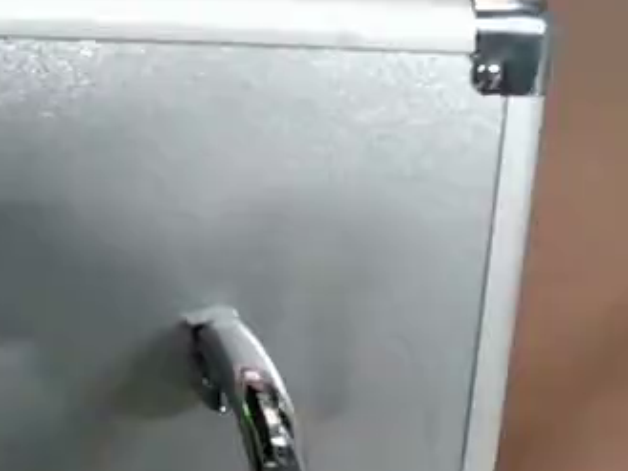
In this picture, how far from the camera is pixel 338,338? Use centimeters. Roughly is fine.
17 cm
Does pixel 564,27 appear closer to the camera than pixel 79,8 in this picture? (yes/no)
no
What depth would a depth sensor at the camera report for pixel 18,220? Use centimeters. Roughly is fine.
14 cm
